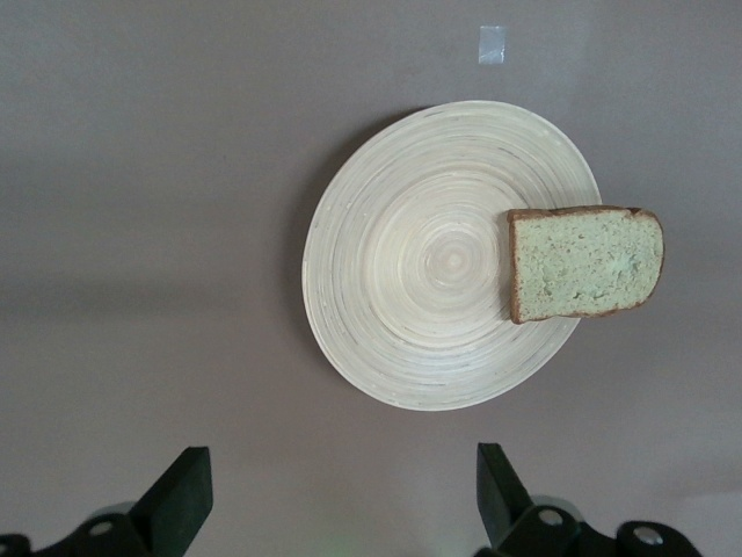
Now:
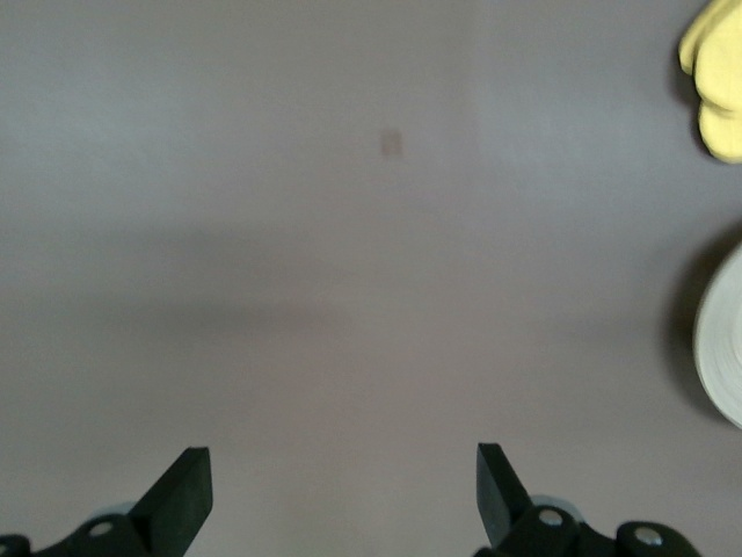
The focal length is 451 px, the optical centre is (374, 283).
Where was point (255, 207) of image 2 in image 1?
[310, 123]
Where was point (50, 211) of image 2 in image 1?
out of view
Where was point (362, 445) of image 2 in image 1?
[421, 420]
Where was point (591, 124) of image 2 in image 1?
[712, 38]
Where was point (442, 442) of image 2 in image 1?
[506, 407]
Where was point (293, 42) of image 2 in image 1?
out of view
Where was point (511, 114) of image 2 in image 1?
[634, 17]
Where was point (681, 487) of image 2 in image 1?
[709, 424]
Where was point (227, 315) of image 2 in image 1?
[264, 275]
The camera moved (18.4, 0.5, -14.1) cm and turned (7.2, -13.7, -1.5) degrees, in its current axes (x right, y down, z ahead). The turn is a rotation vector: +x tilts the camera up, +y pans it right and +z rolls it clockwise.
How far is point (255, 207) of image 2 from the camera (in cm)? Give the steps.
In image 1: (310, 123)
Lens distortion: small
Corrected for the turn = (310, 123) rotated by (-7.2, 13.7, 1.5) degrees = (422, 185)
Parallax in x = 422 - 255 = 167 px
Pixels from centre = 422 - 374 = 48 px
Depth = (focal length · move right - pixels from centre · move ahead) / parallax = (451 · 18.4 - 48 · (-14.1)) / 167 = (8298.4 - (-676.8)) / 167 = 8975.2 / 167 = 53.7 cm
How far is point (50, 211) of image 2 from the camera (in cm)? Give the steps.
In image 1: out of view, so can't triangulate
Depth ≈ 53.7 cm
